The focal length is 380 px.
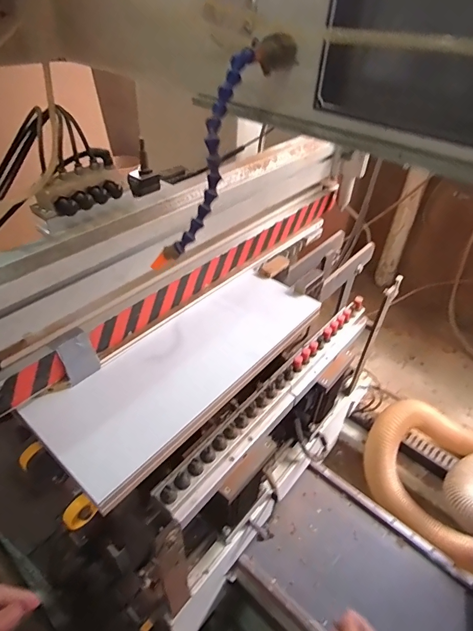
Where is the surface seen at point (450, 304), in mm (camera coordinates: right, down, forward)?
(1140, -59, 2039)

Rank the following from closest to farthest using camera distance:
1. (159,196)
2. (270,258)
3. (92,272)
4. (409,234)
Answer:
1. (92,272)
2. (159,196)
3. (270,258)
4. (409,234)

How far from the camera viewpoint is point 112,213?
560mm

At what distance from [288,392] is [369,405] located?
31.56 inches

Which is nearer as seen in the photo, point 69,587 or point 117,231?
point 117,231

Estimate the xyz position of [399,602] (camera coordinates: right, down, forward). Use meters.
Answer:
(0.431, 0.756, 1.010)

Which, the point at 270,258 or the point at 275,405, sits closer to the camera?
the point at 275,405

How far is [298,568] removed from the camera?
1.051m

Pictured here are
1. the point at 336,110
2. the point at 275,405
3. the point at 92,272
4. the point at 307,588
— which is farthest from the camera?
the point at 307,588

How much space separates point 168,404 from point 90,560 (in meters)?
0.993

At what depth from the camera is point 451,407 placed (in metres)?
1.742

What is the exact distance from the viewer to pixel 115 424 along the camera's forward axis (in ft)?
1.850

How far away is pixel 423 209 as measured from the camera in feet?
6.569

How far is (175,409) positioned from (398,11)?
541mm

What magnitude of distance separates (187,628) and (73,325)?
876 millimetres

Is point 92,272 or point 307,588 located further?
point 307,588

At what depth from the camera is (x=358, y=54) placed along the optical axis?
375mm

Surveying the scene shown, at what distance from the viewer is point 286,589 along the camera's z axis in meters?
1.003

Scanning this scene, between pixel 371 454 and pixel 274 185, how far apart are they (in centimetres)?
105.3

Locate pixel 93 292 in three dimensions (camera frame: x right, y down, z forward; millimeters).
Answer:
(-209, -33, 558)

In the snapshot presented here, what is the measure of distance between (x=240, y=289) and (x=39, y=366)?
0.403 metres

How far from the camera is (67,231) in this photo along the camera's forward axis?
52.1cm

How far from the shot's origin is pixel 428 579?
1.050 metres
